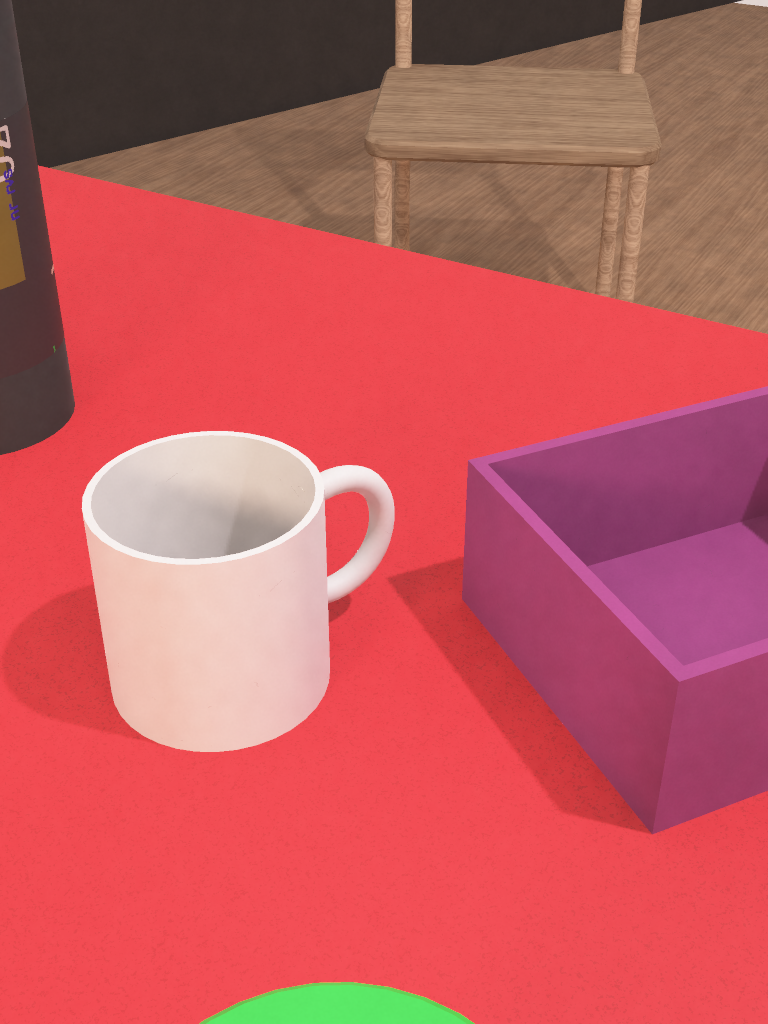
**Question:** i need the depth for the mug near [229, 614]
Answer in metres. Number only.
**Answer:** 0.416

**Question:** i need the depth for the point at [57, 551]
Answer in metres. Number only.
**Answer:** 0.548

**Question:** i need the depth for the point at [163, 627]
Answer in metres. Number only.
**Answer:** 0.419

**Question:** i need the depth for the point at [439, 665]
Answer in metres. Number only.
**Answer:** 0.487

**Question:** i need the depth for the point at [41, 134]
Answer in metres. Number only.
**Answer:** 3.064

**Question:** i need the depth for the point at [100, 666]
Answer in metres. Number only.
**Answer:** 0.486

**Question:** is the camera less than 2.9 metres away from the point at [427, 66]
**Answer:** Yep

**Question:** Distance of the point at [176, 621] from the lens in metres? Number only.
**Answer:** 0.416

